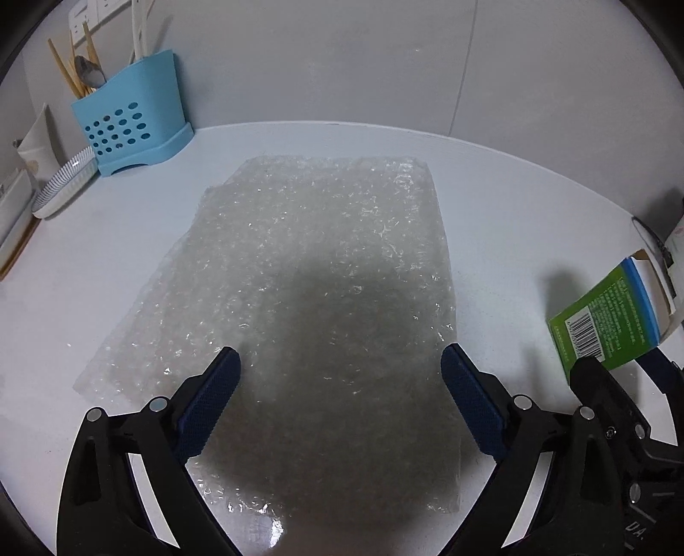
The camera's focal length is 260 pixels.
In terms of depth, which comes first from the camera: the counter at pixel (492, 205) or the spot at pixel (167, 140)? counter at pixel (492, 205)
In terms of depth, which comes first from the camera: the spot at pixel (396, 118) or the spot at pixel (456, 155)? spot at pixel (456, 155)
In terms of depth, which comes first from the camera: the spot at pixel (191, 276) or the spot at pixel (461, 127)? spot at pixel (191, 276)
